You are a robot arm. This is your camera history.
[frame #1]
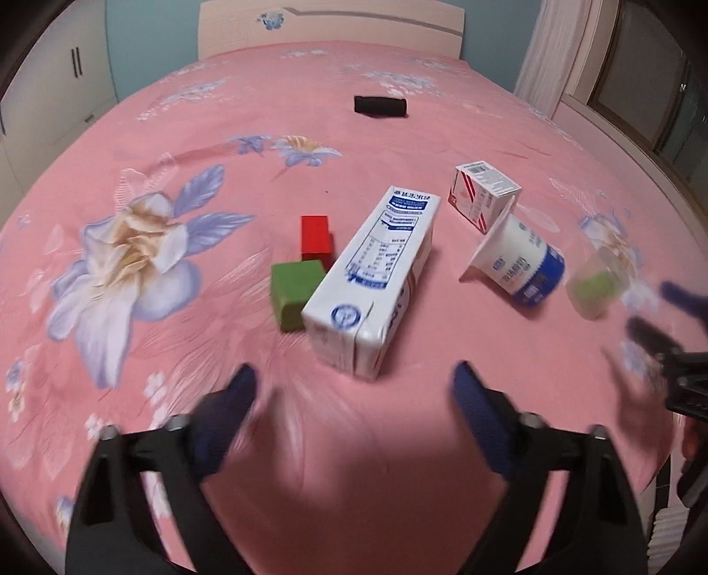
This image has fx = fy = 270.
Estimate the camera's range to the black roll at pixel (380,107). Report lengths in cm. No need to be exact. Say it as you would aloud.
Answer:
Thirty-five centimetres.
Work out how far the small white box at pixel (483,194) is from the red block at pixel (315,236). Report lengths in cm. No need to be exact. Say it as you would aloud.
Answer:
Fifteen centimetres.
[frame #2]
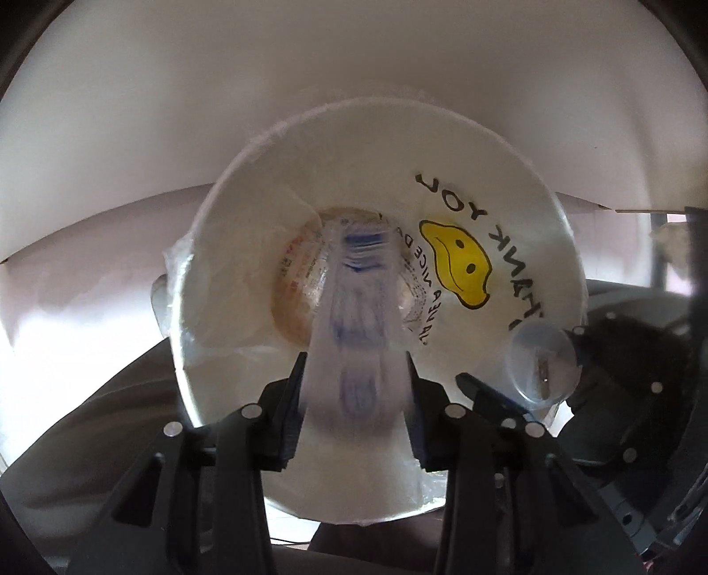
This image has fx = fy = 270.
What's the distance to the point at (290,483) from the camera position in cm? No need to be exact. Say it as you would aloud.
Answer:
Fourteen centimetres.
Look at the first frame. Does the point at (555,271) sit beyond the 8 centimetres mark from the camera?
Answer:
Yes.
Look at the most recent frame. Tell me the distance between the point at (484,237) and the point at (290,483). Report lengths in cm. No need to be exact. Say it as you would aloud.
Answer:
Twenty-four centimetres.
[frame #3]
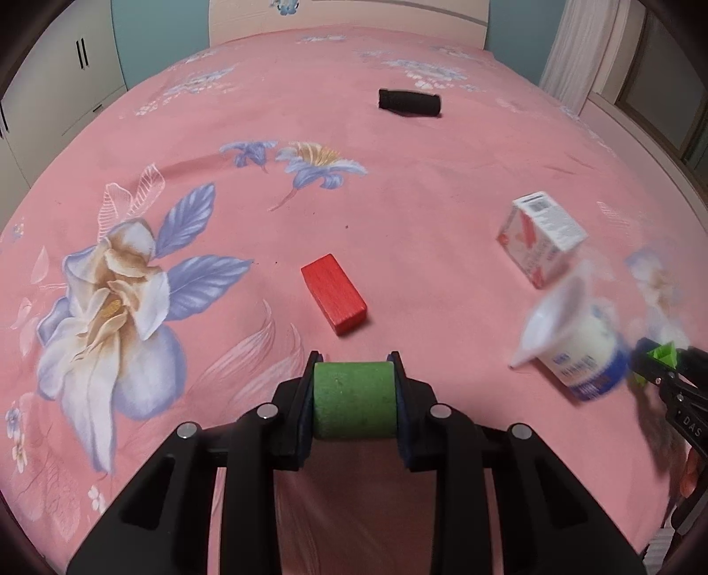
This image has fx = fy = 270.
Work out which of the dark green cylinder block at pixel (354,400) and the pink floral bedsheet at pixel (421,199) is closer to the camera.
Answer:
The dark green cylinder block.
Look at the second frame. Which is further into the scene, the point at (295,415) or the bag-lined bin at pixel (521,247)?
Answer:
The bag-lined bin at pixel (521,247).
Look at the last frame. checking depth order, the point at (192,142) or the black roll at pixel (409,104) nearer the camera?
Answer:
The point at (192,142).
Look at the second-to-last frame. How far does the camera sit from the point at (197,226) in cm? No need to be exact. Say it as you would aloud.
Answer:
Nine centimetres.
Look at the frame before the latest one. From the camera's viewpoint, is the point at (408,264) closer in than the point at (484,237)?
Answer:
No.
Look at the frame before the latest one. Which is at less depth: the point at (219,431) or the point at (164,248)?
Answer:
The point at (219,431).
